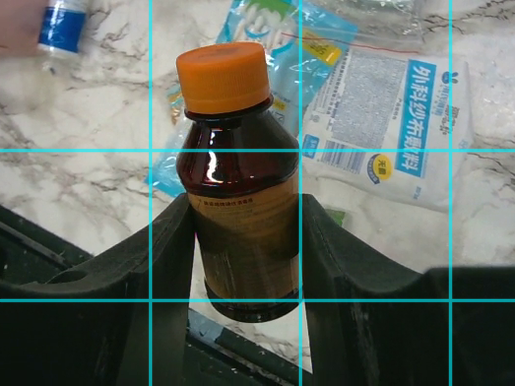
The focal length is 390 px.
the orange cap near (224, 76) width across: 2.7 cm
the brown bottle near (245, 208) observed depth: 12.2 cm
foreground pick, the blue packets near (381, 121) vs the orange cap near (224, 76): The orange cap
